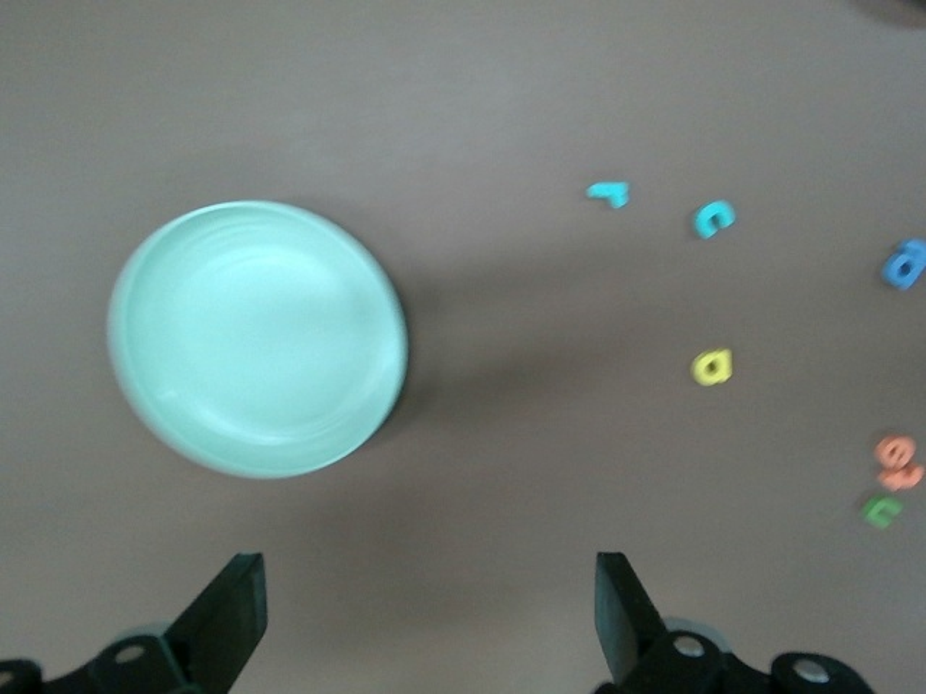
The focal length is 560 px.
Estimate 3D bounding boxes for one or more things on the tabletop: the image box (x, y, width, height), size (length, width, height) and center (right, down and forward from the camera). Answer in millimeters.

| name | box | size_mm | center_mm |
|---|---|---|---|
| turquoise plate | [109, 201, 299, 276] | [197, 192, 23] | [-142, -2, 402] |

